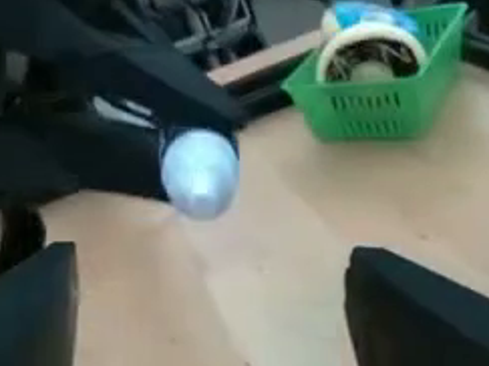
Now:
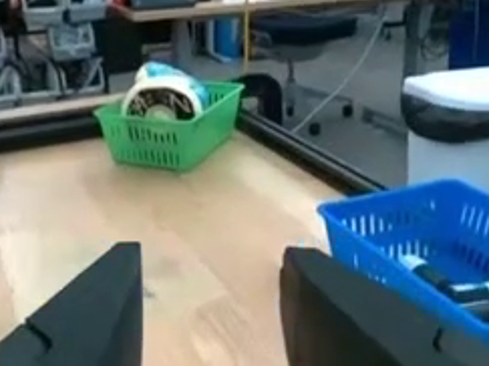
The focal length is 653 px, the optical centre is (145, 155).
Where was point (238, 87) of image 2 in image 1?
[459, 9]
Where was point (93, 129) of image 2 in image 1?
[279, 101]
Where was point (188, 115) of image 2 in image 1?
[410, 67]
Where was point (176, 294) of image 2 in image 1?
hidden
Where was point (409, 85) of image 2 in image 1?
out of view
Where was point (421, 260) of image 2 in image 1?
out of view
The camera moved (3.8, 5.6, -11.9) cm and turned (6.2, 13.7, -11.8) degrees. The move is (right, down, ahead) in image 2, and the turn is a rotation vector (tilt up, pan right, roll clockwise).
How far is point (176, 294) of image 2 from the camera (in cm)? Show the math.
In image 1: hidden, so can't triangulate
Depth by eye ≈ 44.1 cm
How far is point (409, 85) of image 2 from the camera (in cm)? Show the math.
In image 1: out of view, so can't triangulate
Depth by eye ≈ 175.6 cm
